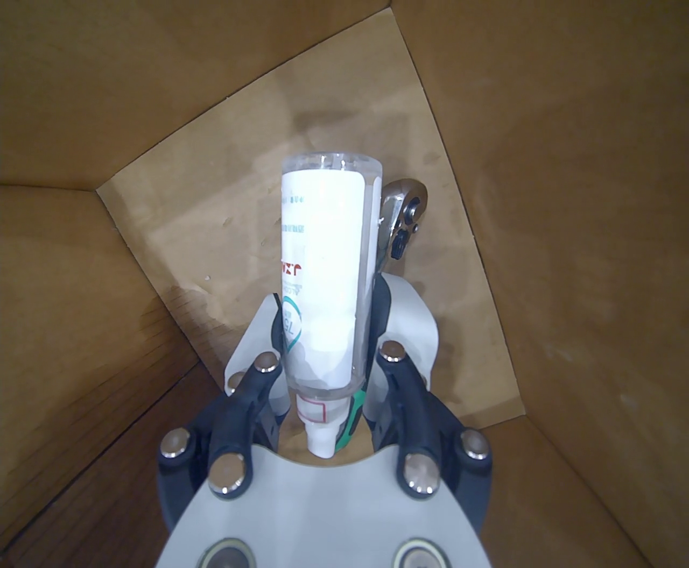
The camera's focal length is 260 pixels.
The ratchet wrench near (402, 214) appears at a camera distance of 12.9cm.
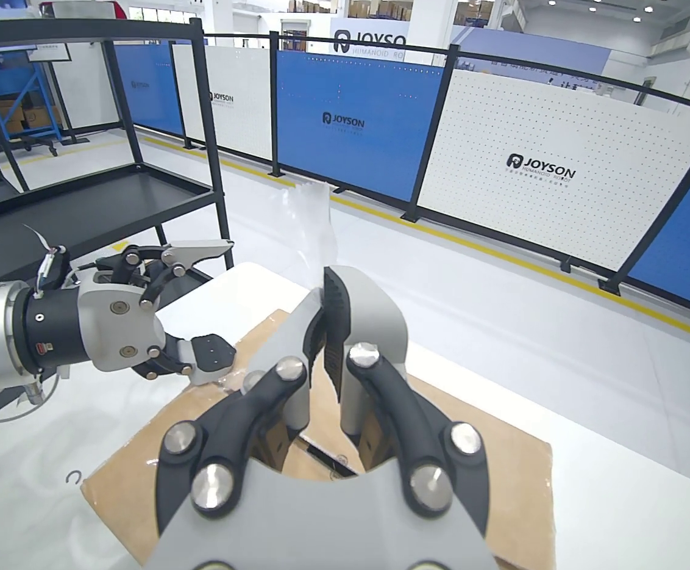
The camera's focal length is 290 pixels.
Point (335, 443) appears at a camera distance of 24.7cm.
